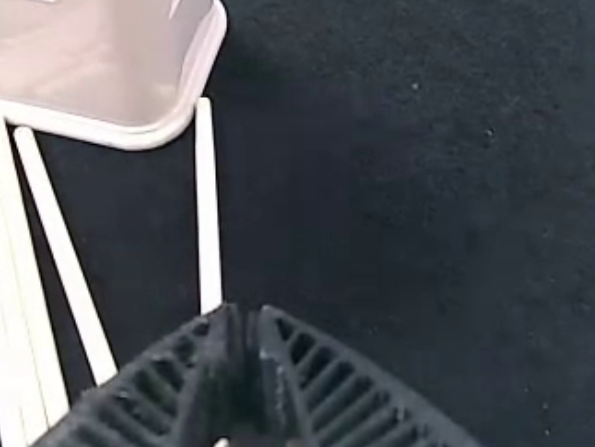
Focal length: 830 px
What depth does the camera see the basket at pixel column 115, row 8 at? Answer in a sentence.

The basket at pixel column 115, row 8 is at a depth of 0.206 m.

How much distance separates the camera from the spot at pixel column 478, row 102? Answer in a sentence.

From the lens, the spot at pixel column 478, row 102 is about 0.249 m away.

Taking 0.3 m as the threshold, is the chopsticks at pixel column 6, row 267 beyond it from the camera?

No

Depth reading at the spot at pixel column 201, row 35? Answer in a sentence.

Measured from the camera, the spot at pixel column 201, row 35 is 0.252 m away.

